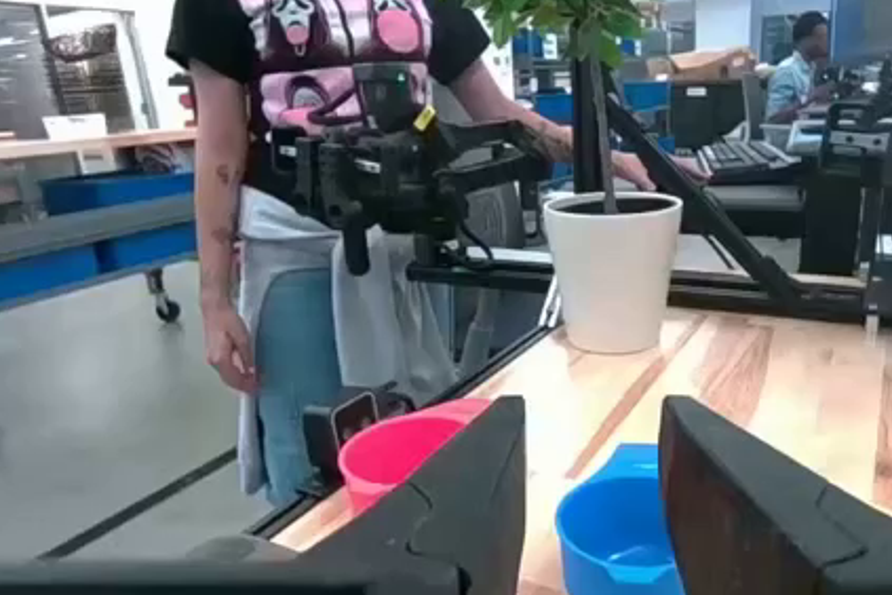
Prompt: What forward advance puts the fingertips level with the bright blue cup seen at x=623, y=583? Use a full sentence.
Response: The bright blue cup seen at x=623, y=583 lies ahead of the gripper tips, along the gripper axis, by 144 millimeters.

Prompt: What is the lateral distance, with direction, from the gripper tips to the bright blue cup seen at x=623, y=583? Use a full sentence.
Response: With respect to the gripper tips, the lateral displacement of the bright blue cup seen at x=623, y=583 is 30 millimeters to the right.

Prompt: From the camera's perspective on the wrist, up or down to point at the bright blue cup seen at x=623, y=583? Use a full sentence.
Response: Seen from the hand camera, aiming at the bright blue cup seen at x=623, y=583 calls for a shift down.

